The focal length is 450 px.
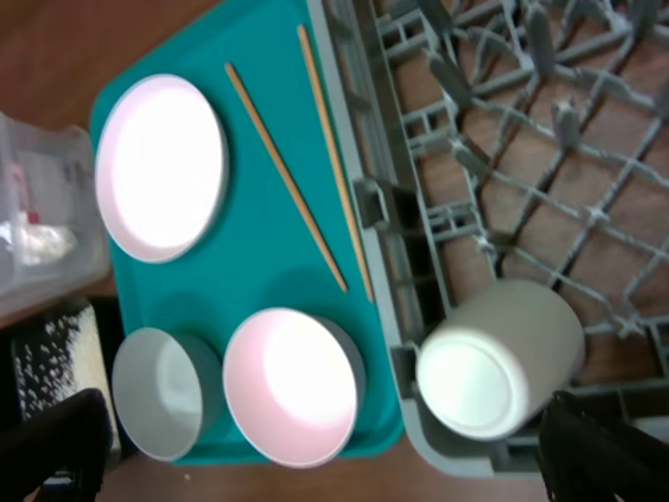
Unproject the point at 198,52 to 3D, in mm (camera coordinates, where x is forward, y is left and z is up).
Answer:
(446, 136, 199)

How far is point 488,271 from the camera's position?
1.037 feet

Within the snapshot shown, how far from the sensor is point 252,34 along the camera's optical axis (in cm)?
41.4

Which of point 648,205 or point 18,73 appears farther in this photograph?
point 18,73

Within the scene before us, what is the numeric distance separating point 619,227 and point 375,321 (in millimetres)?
177

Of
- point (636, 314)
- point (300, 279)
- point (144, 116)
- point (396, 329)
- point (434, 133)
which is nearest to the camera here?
point (396, 329)

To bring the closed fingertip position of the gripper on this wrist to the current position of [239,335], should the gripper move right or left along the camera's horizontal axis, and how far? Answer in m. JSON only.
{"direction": "left", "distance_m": 0.075}

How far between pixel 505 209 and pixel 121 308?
0.400 m

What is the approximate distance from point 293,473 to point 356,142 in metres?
0.301

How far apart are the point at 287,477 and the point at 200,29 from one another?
1.404 ft

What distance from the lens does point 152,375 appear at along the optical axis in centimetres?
46.5

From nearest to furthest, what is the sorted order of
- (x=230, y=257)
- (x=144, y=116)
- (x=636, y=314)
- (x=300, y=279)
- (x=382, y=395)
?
(x=636, y=314) < (x=382, y=395) < (x=300, y=279) < (x=230, y=257) < (x=144, y=116)

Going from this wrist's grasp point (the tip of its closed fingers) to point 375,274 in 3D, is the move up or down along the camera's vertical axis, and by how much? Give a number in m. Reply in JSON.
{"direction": "up", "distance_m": 0.022}

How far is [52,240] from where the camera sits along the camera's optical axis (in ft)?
1.500

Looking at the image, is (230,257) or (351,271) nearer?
(351,271)

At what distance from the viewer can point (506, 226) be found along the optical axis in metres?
0.312

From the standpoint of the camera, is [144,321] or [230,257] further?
[144,321]

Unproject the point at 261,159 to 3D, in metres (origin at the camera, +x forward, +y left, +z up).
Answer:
(0.411, 0.067, 0.083)

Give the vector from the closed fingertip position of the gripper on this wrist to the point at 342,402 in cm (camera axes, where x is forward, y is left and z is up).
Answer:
(26.8, -0.8, -8.7)

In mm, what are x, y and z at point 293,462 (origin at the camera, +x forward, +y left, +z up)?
(340, 31, -159)

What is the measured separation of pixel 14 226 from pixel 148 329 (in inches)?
6.43

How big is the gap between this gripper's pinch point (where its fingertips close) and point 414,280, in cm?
19.1

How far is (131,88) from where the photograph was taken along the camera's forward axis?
46.0 cm

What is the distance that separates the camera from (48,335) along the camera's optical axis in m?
0.575

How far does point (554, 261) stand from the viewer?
299mm

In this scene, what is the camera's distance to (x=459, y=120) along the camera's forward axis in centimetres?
32.4

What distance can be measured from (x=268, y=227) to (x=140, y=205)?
0.553 feet
